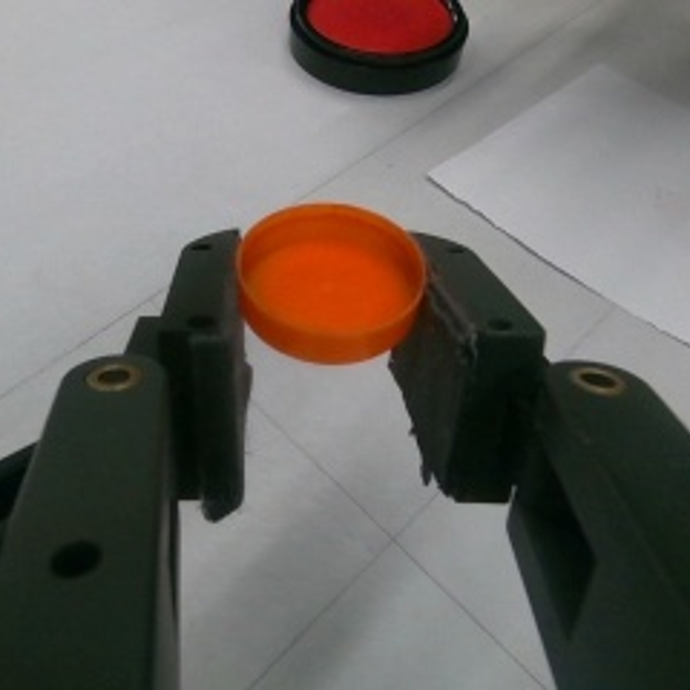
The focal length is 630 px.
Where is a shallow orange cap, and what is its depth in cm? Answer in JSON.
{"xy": [332, 268], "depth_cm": 8.8}
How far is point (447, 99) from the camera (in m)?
0.232
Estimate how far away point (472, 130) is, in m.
0.222
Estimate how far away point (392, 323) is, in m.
0.081
